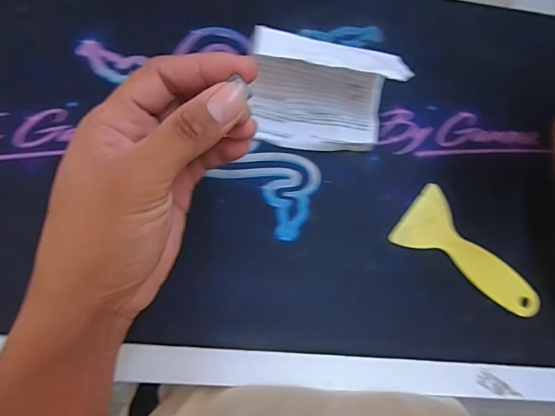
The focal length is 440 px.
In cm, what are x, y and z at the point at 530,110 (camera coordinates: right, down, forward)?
(21.2, -8.2, 35.7)

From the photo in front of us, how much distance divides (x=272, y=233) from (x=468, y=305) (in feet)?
0.532

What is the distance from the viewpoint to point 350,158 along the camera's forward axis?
338mm

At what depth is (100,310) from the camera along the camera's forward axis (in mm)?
209

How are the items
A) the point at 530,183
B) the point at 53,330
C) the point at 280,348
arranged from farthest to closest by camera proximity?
the point at 530,183 → the point at 280,348 → the point at 53,330

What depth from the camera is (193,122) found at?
202 mm

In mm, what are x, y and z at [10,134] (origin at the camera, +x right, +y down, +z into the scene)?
(-186, -51, 312)

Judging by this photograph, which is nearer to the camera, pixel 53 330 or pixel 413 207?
pixel 53 330

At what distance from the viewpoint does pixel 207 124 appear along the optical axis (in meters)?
0.205

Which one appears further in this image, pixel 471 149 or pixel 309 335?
pixel 471 149

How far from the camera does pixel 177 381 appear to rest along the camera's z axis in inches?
11.87

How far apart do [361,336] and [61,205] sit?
220 millimetres

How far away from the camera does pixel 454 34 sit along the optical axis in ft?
1.222

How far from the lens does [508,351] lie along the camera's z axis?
1.076ft

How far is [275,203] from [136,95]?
0.462ft

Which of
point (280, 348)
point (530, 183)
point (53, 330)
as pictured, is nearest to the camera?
point (53, 330)

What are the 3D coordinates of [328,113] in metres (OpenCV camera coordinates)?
(0.040, -0.073, 0.335)

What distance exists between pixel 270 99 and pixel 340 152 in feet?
0.223

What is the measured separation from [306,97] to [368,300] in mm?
162

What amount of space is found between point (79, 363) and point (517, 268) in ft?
1.025

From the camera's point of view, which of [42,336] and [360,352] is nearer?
[42,336]

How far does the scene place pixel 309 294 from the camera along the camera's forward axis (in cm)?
32.3

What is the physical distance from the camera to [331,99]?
1.111 feet
